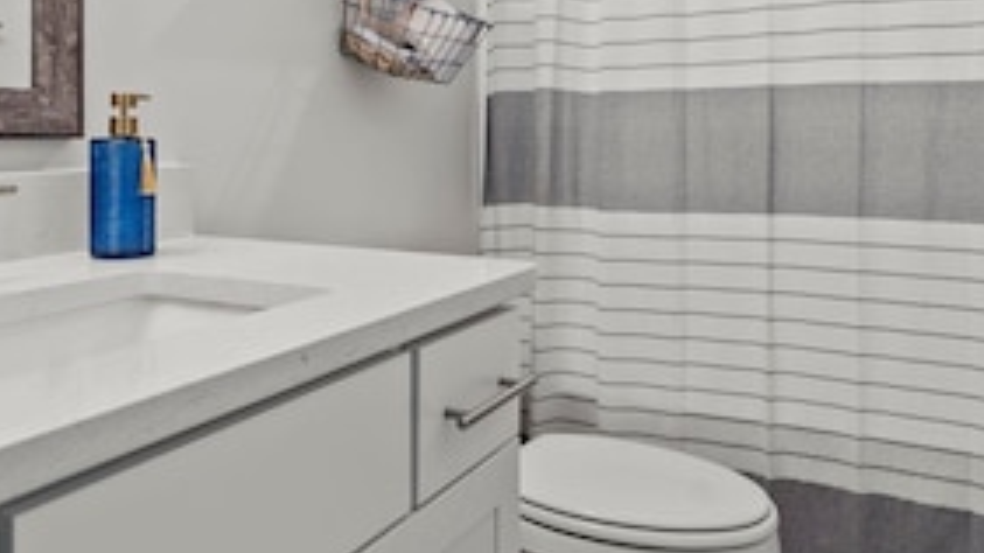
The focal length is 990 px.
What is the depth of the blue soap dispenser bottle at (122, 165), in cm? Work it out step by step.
Opposite edges: (122, 91), (122, 259)
Actual size ≈ 21.2 cm
Apparent size = 259 − 91 = 168 px
Distance = focal length × actual size / apparent size = 990 × 21.2 / 168 = 124.9 cm
